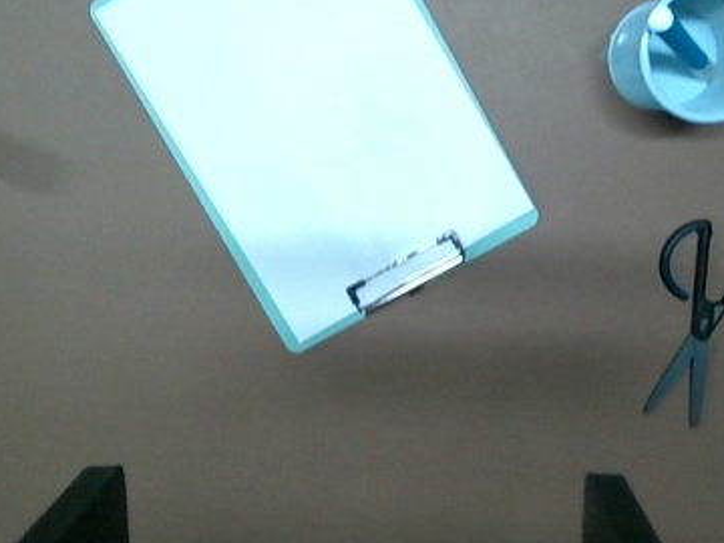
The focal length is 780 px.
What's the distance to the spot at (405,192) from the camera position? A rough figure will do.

590 mm

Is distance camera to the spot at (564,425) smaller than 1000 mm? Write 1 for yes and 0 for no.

1

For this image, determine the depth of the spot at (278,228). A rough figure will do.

606 mm

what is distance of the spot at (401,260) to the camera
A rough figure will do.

600 mm

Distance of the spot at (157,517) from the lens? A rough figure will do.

665 mm

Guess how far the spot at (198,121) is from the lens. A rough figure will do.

595 mm

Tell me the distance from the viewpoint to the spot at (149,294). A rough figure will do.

628 mm

